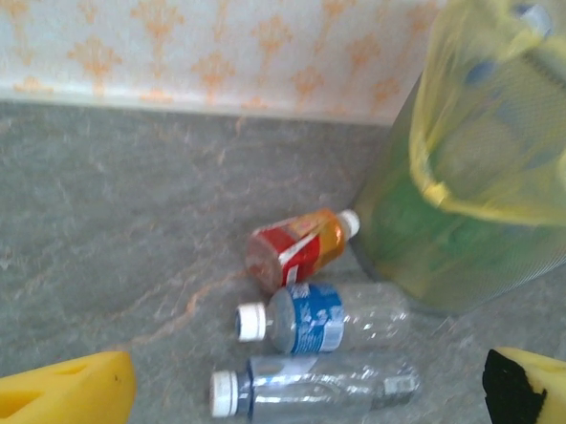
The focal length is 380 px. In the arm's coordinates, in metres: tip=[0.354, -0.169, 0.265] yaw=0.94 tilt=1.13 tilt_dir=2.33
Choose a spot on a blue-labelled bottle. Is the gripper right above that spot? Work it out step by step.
Blue-labelled bottle: at (325, 318)
Going straight down, the gripper lands: below the image
Gap right in the image ≈ 0.088 m
Gap up in the image ≈ 0.105 m
Image right, in the arm's axes = (cos(yaw), sin(yaw)) = (cos(0.94), sin(0.94)) = (0.590, 0.808)
Image up, in the arm's axes = (-sin(yaw), cos(yaw)) = (-0.808, 0.590)
Move = gap right * image right + gap up * image up = 0.088 * (0.590, 0.808) + 0.105 * (-0.808, 0.590) = (-0.033, 0.133) m
New position = tip + move = (0.354, -0.169) + (-0.033, 0.133) = (0.321, -0.036) m
Distance to move = sqrt((-0.033)^2 + 0.133^2) = 0.137 m
Lined up (within 0.02 m)? 0.137 >= 0.02, so no
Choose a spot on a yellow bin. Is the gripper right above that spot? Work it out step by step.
Yellow bin: at (478, 220)
Going straight down, the gripper lands: below the image
Gap right in the image ≈ 0.179 m
Gap up in the image ≈ 0.158 m
Image right, in the arm's axes = (cos(yaw), sin(yaw)) = (cos(0.94), sin(0.94)) = (0.590, 0.808)
Image up, in the arm's axes = (-sin(yaw), cos(yaw)) = (-0.808, 0.590)
Move = gap right * image right + gap up * image up = 0.179 * (0.590, 0.808) + 0.158 * (-0.808, 0.590) = (-0.022, 0.238) m
New position = tip + move = (0.354, -0.169) + (-0.022, 0.238) = (0.332, 0.069) m
Distance to move = sqrt((-0.022)^2 + 0.238^2) = 0.239 m
Lined up (within 0.02 m)? 0.239 >= 0.02, so no
